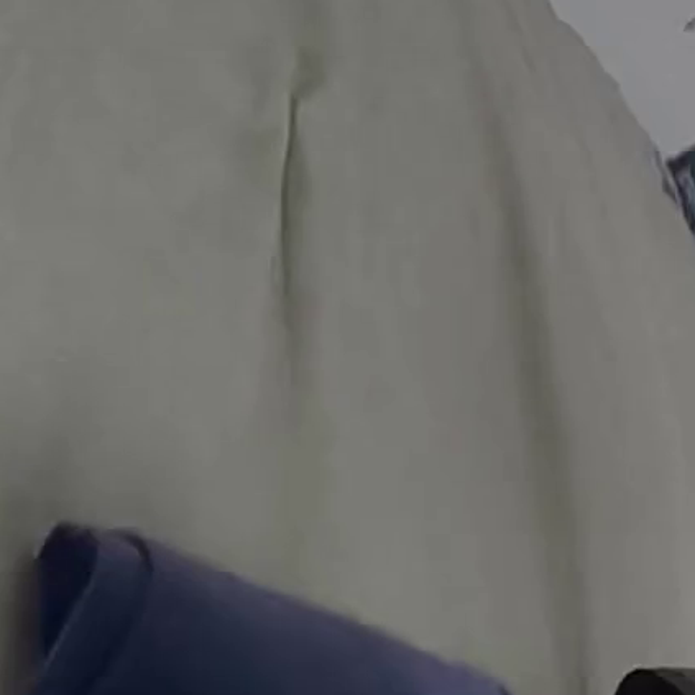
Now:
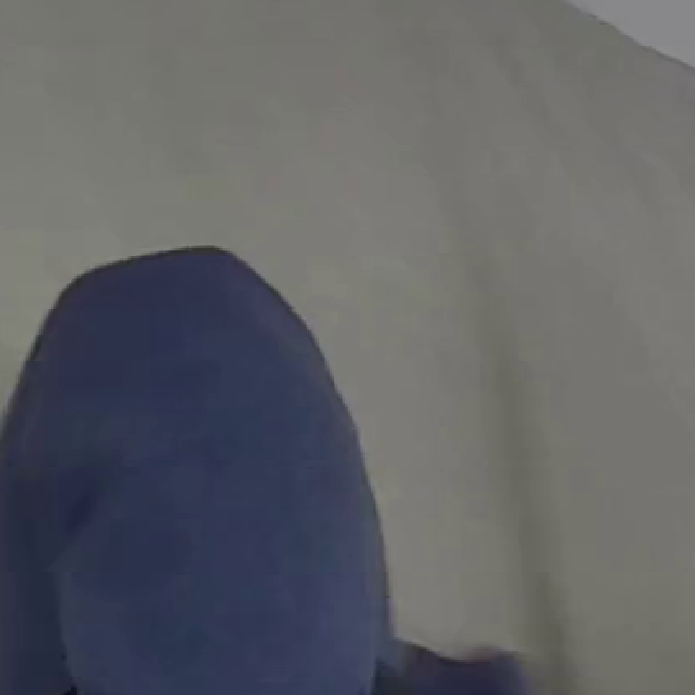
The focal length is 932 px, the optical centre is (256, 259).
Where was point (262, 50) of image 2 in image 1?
out of view
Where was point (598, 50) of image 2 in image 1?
[547, 9]
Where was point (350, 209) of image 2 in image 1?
[412, 28]
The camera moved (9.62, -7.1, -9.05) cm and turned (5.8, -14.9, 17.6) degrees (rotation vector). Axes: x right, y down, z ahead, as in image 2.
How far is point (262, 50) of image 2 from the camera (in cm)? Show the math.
Same point in image 1: out of view, so can't triangulate
Depth by eye ≈ 55.3 cm
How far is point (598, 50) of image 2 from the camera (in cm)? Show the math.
Same point in image 1: (547, 9)
Lens distortion: too large to triangulate
Depth by eye ≈ 101.5 cm
